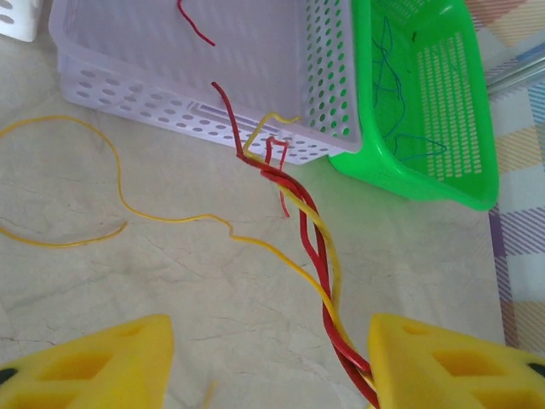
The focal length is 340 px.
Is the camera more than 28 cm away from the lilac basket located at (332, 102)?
Yes
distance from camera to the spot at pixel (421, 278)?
46.3 cm from the camera.
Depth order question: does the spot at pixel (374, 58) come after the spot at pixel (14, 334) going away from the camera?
Yes
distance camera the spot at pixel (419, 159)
Approximately 50.9 cm.
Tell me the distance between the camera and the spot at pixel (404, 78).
Depth: 54.4 cm.
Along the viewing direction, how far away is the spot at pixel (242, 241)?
31.4 cm from the camera.
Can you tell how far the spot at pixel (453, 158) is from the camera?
About 48.3 cm from the camera.
